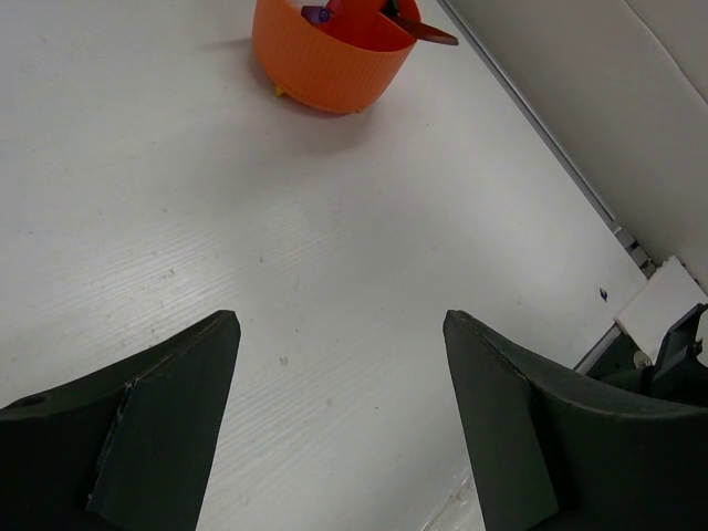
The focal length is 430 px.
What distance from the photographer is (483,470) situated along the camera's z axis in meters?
0.10

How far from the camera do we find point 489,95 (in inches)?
22.93

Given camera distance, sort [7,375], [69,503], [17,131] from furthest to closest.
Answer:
[17,131]
[7,375]
[69,503]

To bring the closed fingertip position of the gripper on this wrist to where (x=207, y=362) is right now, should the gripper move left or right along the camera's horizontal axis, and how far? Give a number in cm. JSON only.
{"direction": "left", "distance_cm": 3.6}

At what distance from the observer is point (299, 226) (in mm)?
380

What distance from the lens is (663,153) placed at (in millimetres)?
553

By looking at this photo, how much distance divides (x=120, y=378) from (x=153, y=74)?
381mm

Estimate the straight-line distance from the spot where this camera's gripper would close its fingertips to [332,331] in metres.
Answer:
0.20

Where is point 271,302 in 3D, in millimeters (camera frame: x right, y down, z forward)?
(-67, 24, 342)

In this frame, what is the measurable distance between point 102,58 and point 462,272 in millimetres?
380

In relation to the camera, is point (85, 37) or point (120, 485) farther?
point (85, 37)

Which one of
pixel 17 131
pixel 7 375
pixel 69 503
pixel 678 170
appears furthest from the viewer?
pixel 678 170

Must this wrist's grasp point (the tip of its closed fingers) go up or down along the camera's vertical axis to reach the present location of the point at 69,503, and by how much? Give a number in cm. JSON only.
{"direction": "down", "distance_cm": 1.9}

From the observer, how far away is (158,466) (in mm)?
90

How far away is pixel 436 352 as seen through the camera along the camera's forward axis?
383 mm

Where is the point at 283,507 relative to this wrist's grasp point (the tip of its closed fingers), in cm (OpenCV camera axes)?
(-4.3, 14.1, 13.7)

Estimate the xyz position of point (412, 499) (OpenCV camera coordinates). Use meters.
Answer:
(0.041, 0.171, 0.322)

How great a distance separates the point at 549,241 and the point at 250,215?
346 mm

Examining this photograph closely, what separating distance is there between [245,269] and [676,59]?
1.817ft

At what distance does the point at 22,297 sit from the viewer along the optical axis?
276mm

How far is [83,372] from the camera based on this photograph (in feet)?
0.90

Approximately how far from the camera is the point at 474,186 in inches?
19.43

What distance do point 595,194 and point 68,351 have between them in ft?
2.13

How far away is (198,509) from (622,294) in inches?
21.57

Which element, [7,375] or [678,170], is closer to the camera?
[7,375]

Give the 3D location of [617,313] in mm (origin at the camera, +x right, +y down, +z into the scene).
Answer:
(305, 49, 502)

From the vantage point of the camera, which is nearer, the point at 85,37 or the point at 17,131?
the point at 17,131
